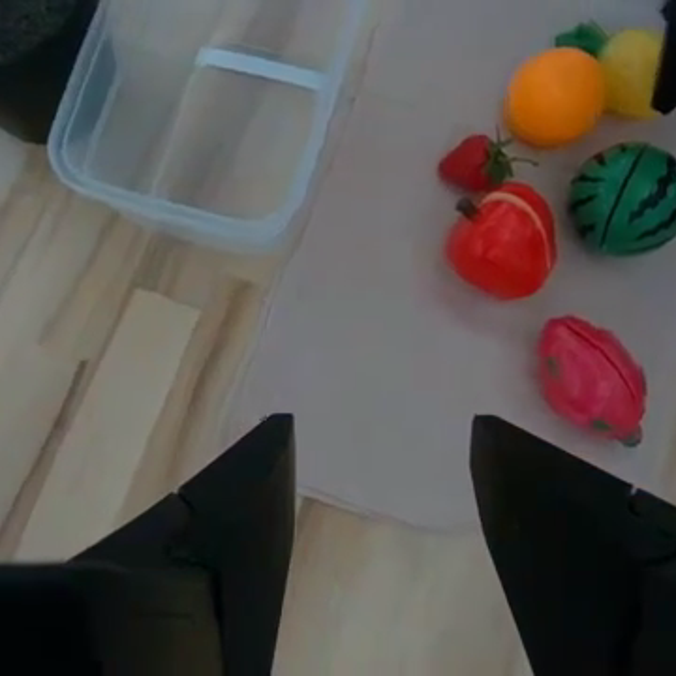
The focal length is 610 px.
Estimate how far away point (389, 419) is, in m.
0.35
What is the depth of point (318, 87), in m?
0.38
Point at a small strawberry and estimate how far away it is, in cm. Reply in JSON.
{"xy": [479, 166], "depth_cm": 34.9}
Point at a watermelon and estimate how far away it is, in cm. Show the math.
Position in the image: (629, 190)
Opposite edges: (629, 143), (629, 254)
Apparent span = 254 - 143 = 111 px
Real span: about 5.9 cm
Depth = focal length * real span / apparent span = 610 * 5.9 / 111 = 32.4 cm
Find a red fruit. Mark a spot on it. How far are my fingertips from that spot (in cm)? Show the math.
Where the fingertips would meet: pixel (387, 449), depth: about 11.0 cm
Red fruit: pixel (592, 374), depth: about 31.3 cm
Ahead = object depth - fingertip depth = 31.3 - 11.0 = 20.3 cm
Right of the fingertips: about 12.5 cm
Down from the fingertips: about -0.3 cm
Straight-line distance = sqrt(ahead^2 + right^2 + down^2) = sqrt(20.3^2 + 12.5^2 + (-0.3)^2) = 23.8 cm
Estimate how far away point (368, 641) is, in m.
0.33
